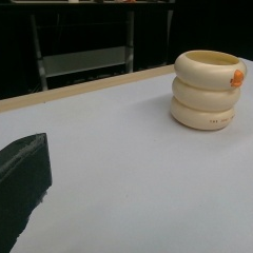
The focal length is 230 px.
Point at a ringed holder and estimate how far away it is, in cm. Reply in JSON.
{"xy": [208, 90], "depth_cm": 31.0}
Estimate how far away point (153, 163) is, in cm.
28.0
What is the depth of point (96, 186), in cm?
24.5
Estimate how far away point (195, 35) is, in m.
1.47
